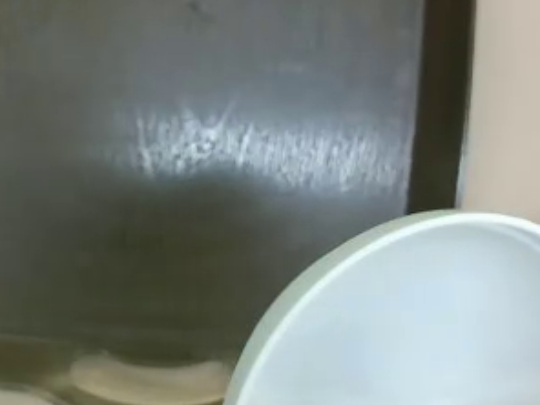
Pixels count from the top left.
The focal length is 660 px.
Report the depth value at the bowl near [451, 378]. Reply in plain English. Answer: From where the picture was taken, the bowl near [451, 378] is about 17.0 cm away.
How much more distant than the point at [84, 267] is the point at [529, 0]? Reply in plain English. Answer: The depth of the point at [529, 0] exceeds that of the point at [84, 267] by 8.1 cm.
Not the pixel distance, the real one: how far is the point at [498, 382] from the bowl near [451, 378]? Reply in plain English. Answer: The segment joining the point at [498, 382] and the bowl near [451, 378] has a length of 1.5 cm.
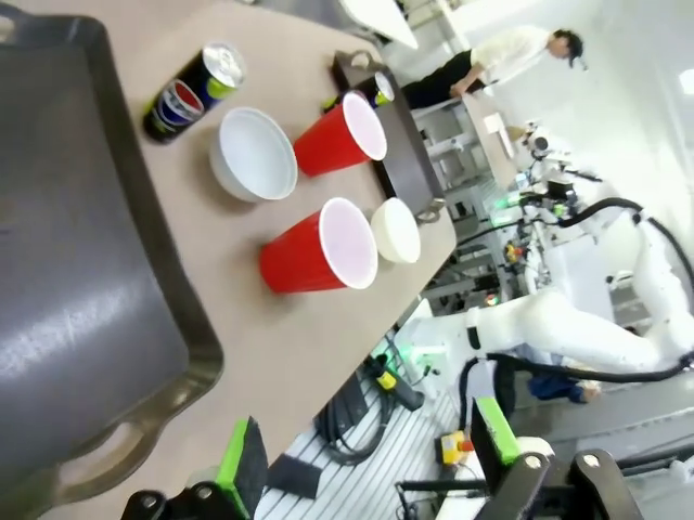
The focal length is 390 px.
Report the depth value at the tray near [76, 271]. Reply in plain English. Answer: From where the picture was taken, the tray near [76, 271] is about 28.0 cm away.
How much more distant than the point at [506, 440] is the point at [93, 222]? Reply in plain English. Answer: The depth of the point at [93, 222] exceeds that of the point at [506, 440] by 19.9 cm.
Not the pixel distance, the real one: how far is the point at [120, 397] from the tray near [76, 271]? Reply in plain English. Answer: The segment joining the point at [120, 397] and the tray near [76, 271] has a length of 11.4 cm.
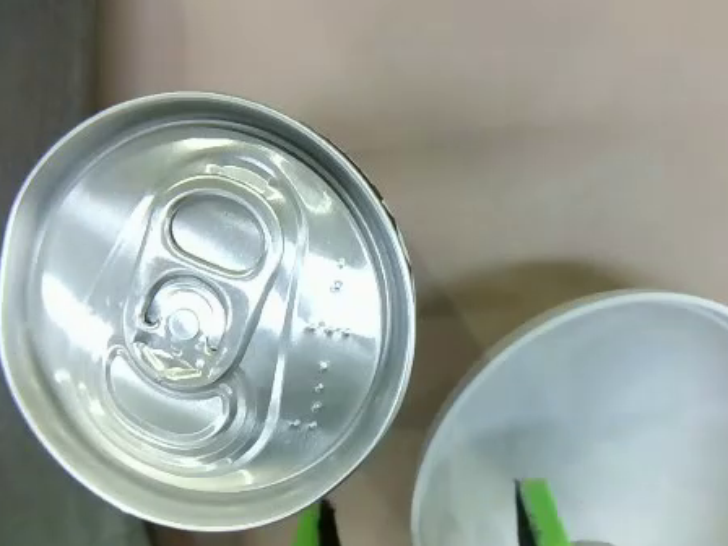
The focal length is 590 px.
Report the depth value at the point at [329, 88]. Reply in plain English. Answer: From where the picture was taken, the point at [329, 88] is about 16.9 cm away.
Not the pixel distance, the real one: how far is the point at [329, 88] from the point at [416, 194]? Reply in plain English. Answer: The segment joining the point at [329, 88] and the point at [416, 194] has a length of 4.1 cm.
